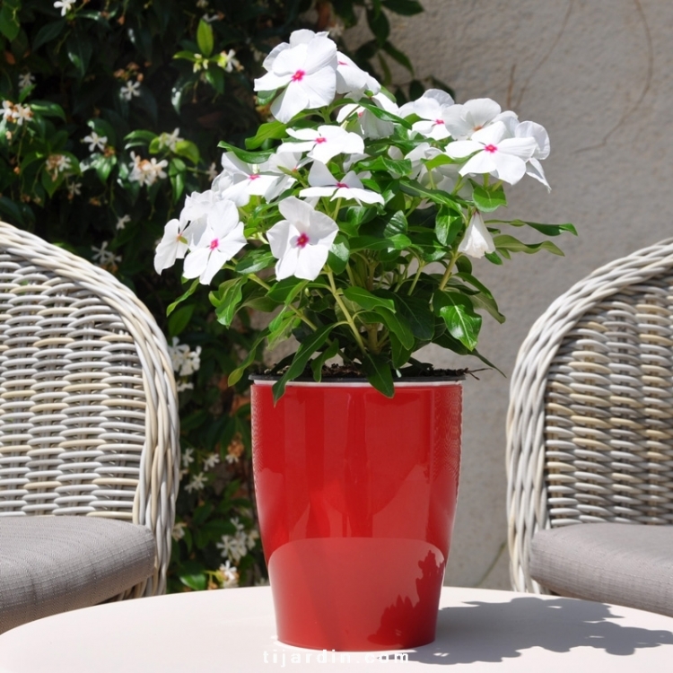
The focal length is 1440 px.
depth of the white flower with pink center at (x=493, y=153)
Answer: 86.0 centimetres
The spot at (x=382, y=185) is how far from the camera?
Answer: 86.8 centimetres
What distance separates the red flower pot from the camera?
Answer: 87.5 centimetres
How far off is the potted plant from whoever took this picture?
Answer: 84.5 centimetres
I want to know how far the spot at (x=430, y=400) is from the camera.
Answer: 89.1 centimetres
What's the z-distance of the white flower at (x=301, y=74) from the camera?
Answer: 86.8 centimetres
